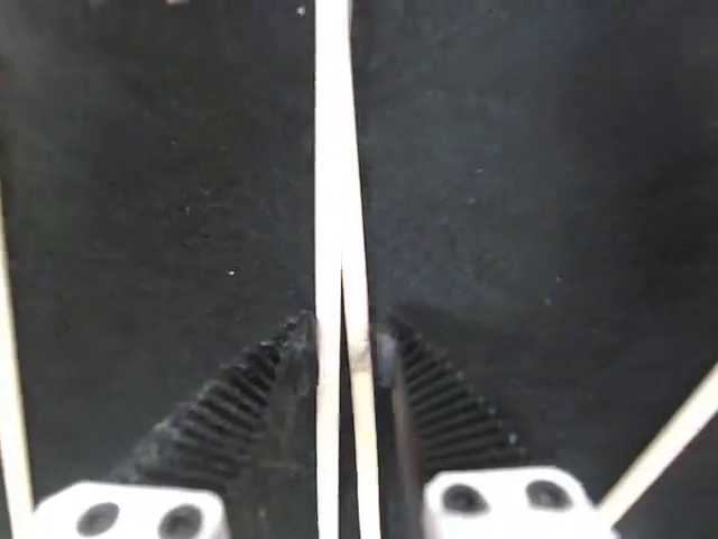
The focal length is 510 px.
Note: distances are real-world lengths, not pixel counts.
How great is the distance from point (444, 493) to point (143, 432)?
0.100 metres

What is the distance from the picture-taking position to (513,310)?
5.17 inches

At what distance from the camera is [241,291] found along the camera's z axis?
0.426ft

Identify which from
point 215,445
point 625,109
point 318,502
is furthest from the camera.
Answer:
point 318,502

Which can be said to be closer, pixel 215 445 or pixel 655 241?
pixel 215 445

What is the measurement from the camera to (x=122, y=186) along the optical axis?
0.122 metres

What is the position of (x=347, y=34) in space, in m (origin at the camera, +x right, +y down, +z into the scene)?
(-0.001, -0.049, 0.110)

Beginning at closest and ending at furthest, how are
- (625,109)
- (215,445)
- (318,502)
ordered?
(215,445) < (625,109) < (318,502)

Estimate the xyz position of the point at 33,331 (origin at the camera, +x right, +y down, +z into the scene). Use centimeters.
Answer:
(-8.4, 1.8, 13.4)

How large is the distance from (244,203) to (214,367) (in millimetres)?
46

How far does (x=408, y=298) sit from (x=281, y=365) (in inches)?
1.54

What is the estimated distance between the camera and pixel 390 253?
0.415 feet

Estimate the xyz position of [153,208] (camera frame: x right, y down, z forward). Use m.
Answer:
(-0.048, -0.013, 0.123)

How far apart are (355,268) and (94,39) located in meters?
0.077

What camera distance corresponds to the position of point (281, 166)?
12.0 centimetres

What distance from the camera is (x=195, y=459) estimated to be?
86mm

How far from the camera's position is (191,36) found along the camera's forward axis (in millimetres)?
111

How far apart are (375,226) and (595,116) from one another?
56 mm

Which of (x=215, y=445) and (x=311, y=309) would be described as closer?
(x=215, y=445)

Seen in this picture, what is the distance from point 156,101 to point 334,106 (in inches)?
1.59

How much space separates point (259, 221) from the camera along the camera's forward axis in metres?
0.124

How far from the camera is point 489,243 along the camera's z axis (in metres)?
0.126

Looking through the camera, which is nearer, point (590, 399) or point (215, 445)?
point (215, 445)
